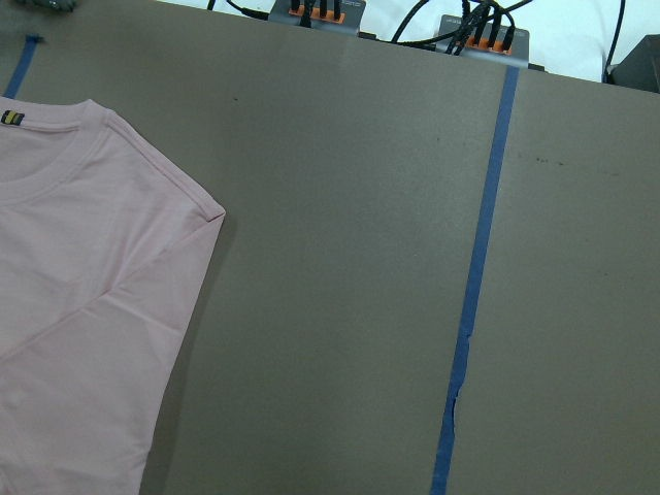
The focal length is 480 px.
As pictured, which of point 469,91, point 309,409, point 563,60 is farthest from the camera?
point 563,60

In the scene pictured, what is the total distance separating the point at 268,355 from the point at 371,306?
0.082 metres

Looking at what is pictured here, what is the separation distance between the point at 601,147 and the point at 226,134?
0.297 m

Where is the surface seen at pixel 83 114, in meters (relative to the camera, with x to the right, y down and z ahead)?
(-0.202, -0.107, 0.388)

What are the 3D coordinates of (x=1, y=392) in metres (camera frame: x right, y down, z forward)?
(-0.233, 0.103, 0.334)

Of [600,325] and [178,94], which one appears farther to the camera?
[178,94]

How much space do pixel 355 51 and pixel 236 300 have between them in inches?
8.95

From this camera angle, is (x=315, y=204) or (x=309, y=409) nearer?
(x=309, y=409)

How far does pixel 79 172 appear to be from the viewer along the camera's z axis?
376mm

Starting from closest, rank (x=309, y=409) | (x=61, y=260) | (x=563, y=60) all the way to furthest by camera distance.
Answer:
(x=309, y=409) → (x=61, y=260) → (x=563, y=60)

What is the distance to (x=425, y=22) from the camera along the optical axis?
503mm

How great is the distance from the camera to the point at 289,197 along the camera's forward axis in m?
0.368

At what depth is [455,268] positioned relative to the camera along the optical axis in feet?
1.156

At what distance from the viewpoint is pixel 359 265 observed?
354 mm

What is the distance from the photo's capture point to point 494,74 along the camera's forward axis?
1.283 ft

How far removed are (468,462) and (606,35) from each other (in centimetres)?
46.3

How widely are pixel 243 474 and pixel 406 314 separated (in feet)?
0.512

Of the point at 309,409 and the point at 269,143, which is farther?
the point at 269,143

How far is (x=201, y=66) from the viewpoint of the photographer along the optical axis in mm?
398

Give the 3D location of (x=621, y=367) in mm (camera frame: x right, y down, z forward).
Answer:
(203, 85, 333)

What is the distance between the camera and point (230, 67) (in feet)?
1.303

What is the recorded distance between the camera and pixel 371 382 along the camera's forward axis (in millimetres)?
334

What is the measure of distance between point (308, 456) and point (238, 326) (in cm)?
10.1
